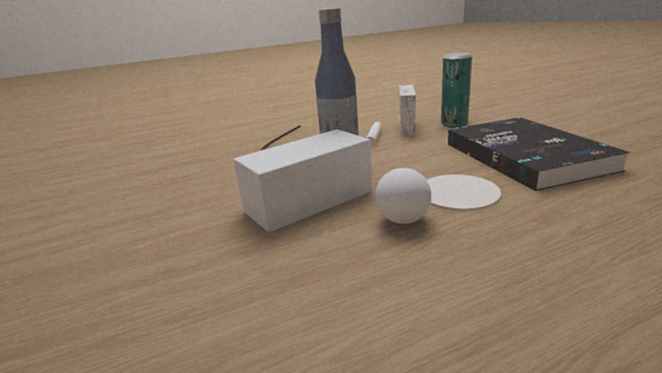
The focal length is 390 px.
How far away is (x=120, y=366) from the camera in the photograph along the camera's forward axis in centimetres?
29.8

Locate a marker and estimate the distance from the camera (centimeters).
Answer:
(374, 132), 72.6 centimeters

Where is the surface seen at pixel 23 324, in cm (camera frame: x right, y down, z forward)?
(-27.3, 12.2, 35.1)

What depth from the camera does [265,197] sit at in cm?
44.4

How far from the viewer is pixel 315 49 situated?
2.552 metres

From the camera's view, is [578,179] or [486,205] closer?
[486,205]

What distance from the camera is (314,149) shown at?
489mm

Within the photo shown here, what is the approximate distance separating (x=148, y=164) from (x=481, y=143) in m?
0.577

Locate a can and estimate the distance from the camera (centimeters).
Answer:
(456,89), 73.9 centimeters

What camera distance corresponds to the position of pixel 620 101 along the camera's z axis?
84.1cm

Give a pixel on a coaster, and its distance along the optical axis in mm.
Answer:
(462, 192), 505 mm

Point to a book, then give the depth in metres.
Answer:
(537, 152), 0.545 metres

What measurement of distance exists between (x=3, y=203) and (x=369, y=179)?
56.4cm

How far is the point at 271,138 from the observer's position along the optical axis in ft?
2.649

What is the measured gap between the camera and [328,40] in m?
0.540

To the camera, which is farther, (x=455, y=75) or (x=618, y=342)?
(x=455, y=75)

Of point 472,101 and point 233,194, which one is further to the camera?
point 472,101

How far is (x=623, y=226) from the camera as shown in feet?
1.354

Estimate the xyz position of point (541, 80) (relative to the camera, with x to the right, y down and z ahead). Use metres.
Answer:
(0.590, -0.297, 1.105)

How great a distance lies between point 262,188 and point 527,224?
293 mm

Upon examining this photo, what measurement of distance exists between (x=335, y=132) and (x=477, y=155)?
22.8 centimetres
